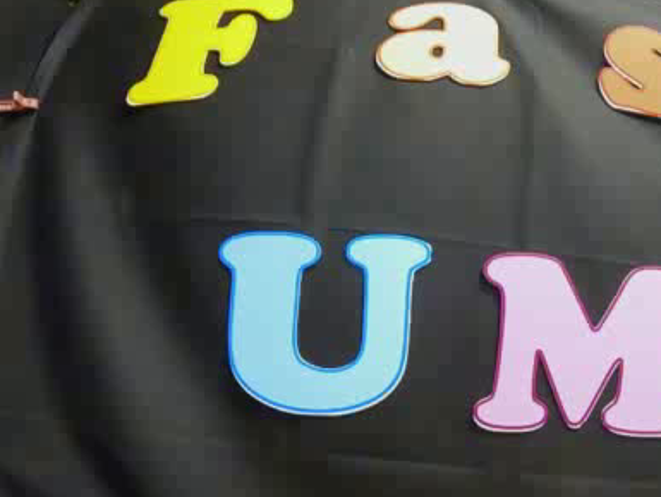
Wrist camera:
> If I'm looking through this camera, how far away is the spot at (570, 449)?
0.659 m
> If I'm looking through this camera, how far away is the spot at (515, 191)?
0.817 m
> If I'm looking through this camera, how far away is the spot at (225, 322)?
0.829 m
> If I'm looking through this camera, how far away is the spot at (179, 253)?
0.883 m
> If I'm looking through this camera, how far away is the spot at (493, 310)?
0.765 m
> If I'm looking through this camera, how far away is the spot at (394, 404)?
0.740 m
